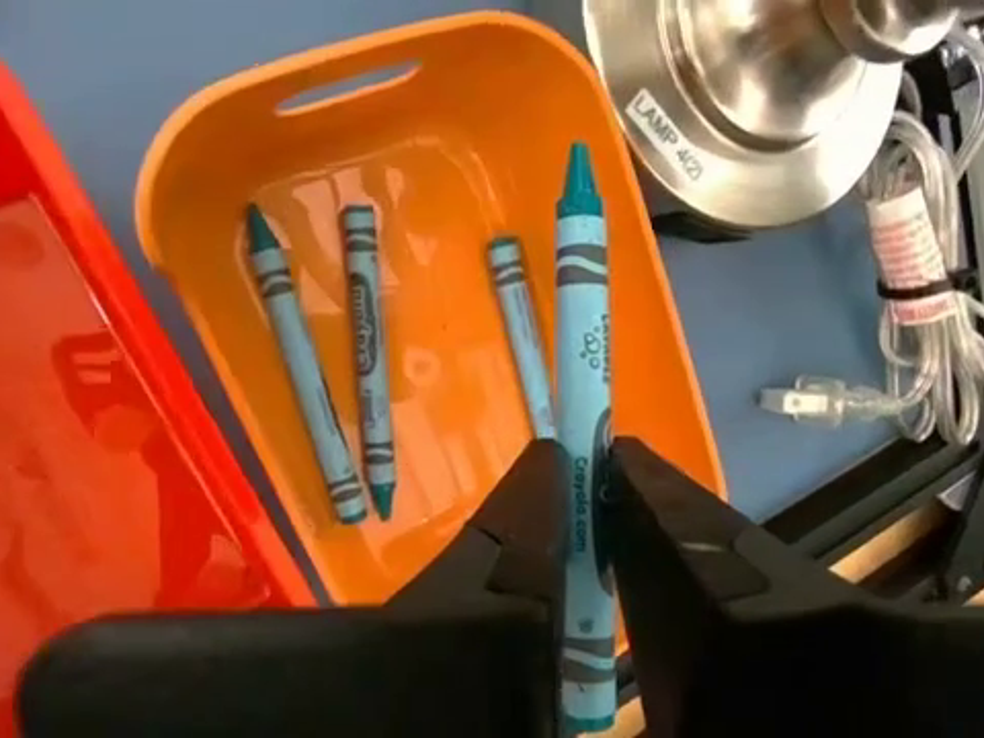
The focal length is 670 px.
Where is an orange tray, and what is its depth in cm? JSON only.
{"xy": [441, 142], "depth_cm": 19.4}
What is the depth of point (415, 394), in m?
0.202
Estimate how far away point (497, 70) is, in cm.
15.8
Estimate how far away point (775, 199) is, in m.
0.208
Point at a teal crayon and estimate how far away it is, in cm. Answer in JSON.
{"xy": [267, 259], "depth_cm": 17.7}
